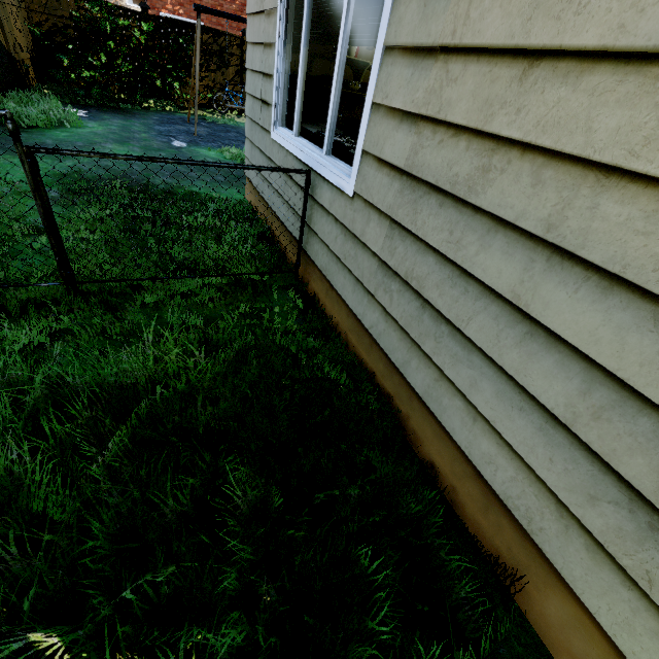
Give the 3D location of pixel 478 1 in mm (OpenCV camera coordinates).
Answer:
(568, -1253, 1259)

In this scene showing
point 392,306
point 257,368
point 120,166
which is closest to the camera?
point 392,306

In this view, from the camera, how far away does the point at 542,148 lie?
1124 millimetres

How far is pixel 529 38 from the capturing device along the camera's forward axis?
110 centimetres

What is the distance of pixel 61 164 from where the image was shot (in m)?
4.66

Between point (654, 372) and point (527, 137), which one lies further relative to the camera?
point (527, 137)

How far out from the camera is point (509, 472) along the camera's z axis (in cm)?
139

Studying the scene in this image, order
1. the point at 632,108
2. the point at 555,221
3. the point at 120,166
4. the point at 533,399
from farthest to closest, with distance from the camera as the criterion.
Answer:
the point at 120,166 > the point at 533,399 > the point at 555,221 > the point at 632,108

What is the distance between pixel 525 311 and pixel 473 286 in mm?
258

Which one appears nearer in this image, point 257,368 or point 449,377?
point 449,377

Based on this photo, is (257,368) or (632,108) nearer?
(632,108)

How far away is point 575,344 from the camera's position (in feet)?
3.58

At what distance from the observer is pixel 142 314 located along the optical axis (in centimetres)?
245

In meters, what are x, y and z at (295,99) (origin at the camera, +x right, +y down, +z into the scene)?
(-0.45, -3.00, 4.29)

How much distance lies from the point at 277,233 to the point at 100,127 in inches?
234

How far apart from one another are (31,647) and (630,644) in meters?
1.98

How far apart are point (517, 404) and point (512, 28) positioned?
1.37m

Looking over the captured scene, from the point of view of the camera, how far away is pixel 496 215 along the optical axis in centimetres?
131

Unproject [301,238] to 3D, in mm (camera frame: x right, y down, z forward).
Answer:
(-263, -847, 3062)

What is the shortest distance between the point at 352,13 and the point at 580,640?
3409 mm

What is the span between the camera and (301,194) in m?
3.07

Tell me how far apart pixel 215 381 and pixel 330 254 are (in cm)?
135

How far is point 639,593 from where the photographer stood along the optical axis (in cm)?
102
